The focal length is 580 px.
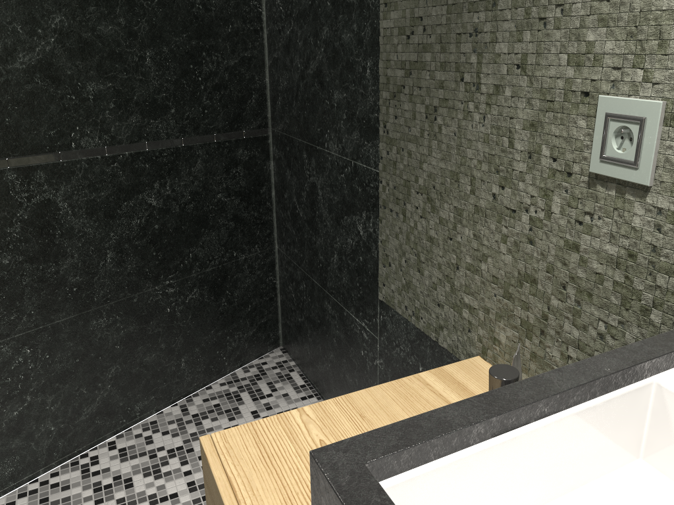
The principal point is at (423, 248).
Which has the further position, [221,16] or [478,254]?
[221,16]

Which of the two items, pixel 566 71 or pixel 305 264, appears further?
pixel 305 264

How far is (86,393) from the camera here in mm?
2043

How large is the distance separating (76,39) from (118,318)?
3.13ft

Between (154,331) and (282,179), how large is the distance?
798mm

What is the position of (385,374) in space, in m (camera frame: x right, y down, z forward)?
(-0.12, 0.41, 1.86)

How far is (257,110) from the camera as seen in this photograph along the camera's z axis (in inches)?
96.3

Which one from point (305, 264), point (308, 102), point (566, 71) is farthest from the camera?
point (305, 264)

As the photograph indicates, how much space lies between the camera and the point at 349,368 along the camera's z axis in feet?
6.98

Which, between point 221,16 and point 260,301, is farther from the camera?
point 260,301

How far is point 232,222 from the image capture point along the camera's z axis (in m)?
2.45

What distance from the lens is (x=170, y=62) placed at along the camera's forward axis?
6.77 ft

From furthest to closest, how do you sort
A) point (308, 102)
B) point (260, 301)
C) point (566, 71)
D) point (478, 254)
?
point (260, 301), point (308, 102), point (478, 254), point (566, 71)

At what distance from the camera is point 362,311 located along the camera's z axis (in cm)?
194

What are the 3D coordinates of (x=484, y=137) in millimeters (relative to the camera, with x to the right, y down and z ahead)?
(133, -240, 1240)

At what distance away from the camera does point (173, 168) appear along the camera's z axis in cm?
216

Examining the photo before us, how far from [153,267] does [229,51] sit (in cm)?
89

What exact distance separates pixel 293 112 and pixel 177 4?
21.2 inches

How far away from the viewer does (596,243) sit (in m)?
1.01

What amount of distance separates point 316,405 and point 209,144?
4.83 ft

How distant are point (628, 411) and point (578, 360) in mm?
363

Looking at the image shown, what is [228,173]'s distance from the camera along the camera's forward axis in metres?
2.38

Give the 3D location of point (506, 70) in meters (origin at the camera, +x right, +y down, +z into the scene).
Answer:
(0.17, -0.36, 1.15)
